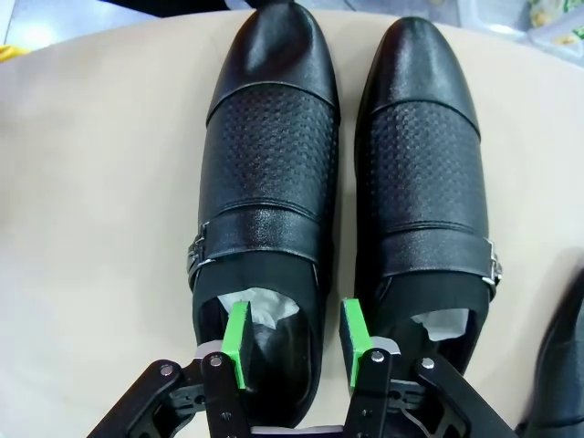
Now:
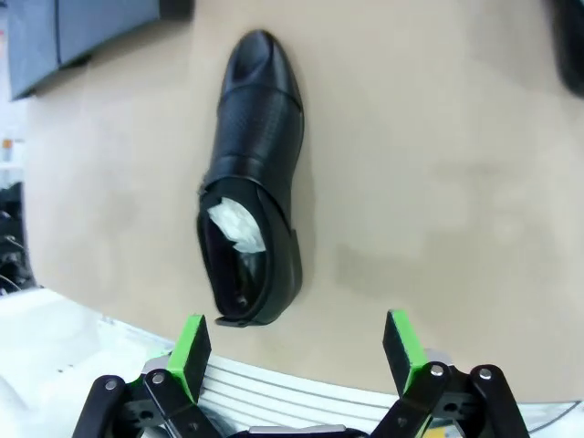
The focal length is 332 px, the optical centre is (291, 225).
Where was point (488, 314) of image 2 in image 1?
out of view
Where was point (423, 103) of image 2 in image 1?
hidden
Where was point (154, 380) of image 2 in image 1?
on the gripper
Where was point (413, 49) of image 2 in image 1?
[180, 332]
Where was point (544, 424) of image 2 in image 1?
out of view
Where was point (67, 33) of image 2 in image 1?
out of view
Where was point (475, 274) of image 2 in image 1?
out of view
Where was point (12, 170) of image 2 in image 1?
out of view
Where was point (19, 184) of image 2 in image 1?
out of view
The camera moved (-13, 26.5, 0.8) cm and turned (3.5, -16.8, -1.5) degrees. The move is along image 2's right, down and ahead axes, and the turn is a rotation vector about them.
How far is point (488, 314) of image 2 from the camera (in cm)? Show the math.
Same point in image 1: out of view, so can't triangulate
Estimated depth ≈ 26.6 cm
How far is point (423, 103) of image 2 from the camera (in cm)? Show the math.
Same point in image 1: hidden, so can't triangulate
Estimated depth ≈ 26.5 cm
